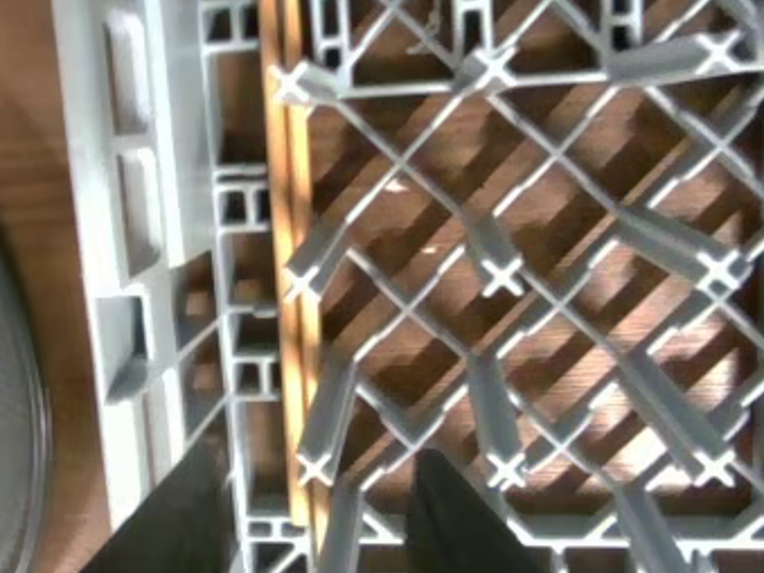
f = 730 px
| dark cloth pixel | Not in this picture. |
